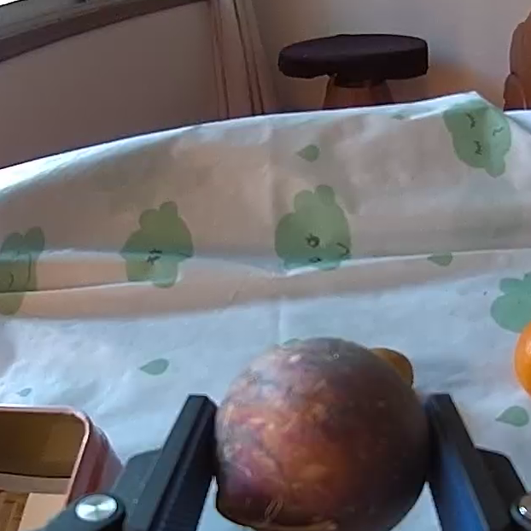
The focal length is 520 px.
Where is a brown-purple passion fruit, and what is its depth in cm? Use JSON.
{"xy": [321, 444], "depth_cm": 9.0}
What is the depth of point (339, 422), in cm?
9.3
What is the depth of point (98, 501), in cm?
7.7
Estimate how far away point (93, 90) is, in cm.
145.4
